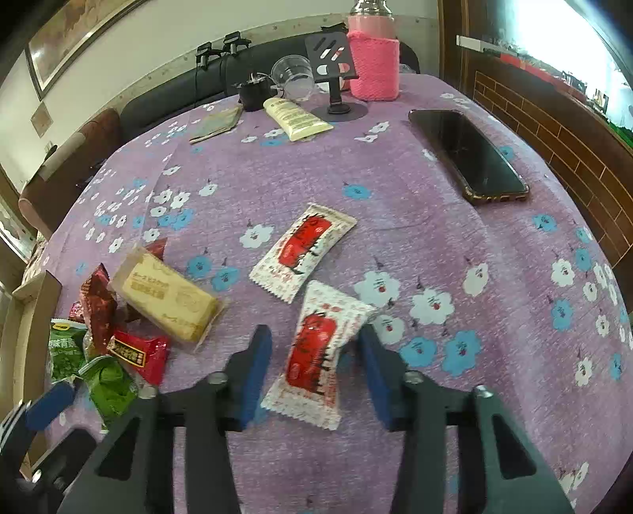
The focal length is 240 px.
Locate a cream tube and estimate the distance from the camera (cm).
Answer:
[297,119], 24.7 cm

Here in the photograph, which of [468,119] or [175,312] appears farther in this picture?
[468,119]

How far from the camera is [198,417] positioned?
0.054 metres

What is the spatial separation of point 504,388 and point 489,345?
26 millimetres

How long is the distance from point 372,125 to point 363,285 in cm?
20.3

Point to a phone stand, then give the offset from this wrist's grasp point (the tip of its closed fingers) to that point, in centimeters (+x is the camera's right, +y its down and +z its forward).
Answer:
(336,67), offset (2.5, -28.5, 9.7)

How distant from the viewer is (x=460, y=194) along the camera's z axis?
0.158 meters

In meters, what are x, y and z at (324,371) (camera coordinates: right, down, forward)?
(0.004, 0.046, 0.101)

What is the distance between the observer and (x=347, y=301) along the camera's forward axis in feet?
0.393

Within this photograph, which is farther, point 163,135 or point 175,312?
point 163,135

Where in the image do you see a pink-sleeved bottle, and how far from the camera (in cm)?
[374, 63], 22.7 cm

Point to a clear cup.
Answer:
(293, 75)

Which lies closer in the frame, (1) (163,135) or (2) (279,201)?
(2) (279,201)

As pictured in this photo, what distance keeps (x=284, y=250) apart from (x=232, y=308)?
0.049 metres

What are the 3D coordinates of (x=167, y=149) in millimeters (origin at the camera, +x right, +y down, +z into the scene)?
(-254, -202, 324)

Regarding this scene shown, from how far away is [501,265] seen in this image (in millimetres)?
120

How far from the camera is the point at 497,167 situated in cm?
15.9

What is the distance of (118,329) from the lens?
0.131 m

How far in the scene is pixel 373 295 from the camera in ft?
0.432

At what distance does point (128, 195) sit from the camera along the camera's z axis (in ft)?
0.864

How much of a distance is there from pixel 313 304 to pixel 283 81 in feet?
1.251

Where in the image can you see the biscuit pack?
(166,301)
